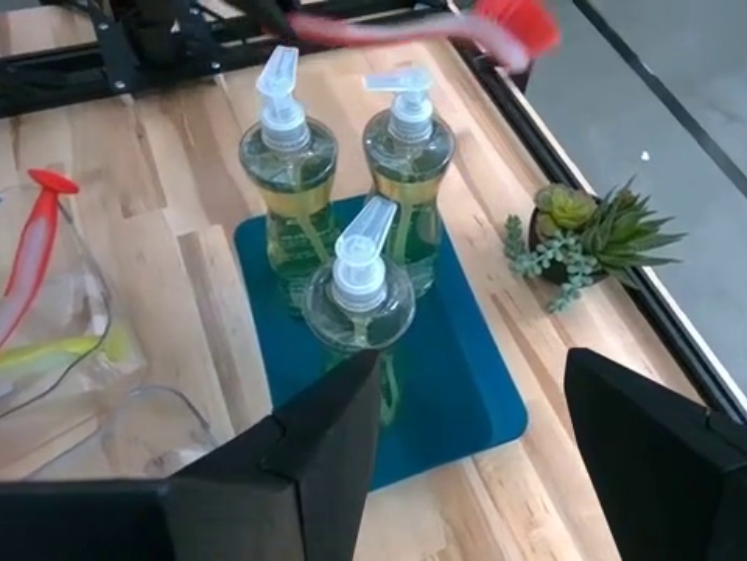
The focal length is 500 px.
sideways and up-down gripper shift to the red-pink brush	right 1.5 inches, then up 3.8 inches
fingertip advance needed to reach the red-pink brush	10.4 inches
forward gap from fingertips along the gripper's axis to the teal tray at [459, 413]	11.1 inches
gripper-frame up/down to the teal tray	down 8.4 inches
